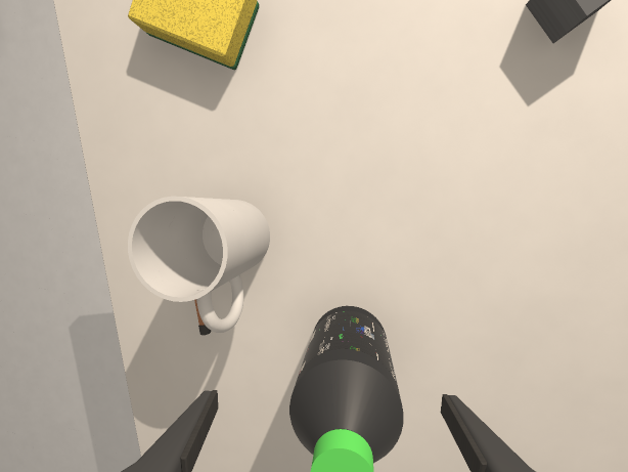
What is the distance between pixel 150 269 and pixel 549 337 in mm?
329

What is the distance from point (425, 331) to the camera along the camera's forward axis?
29.2 centimetres

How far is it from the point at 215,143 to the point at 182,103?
1.90 inches

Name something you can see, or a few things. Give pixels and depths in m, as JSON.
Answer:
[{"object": "bottle", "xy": [347, 398], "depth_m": 0.176}, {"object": "mug", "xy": [193, 251], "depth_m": 0.286}, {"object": "sponge", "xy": [198, 22], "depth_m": 0.264}]

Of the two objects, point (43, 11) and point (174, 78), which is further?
point (43, 11)

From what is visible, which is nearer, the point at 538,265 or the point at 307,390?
the point at 307,390

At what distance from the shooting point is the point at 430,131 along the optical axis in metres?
0.276

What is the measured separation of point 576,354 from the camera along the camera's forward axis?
0.277 m

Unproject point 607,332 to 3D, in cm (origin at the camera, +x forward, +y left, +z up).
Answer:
(27.2, -24.9, -8.2)

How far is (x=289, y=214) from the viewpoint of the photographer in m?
0.298

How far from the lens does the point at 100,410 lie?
4.533 feet

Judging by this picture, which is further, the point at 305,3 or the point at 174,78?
the point at 174,78

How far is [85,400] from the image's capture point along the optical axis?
1.388 meters

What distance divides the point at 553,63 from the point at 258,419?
0.411 m

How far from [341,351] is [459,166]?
0.185m

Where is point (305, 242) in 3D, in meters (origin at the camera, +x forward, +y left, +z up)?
(0.299, 0.008, -0.006)

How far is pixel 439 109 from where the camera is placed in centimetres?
27.4

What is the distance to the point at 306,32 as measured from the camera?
282mm
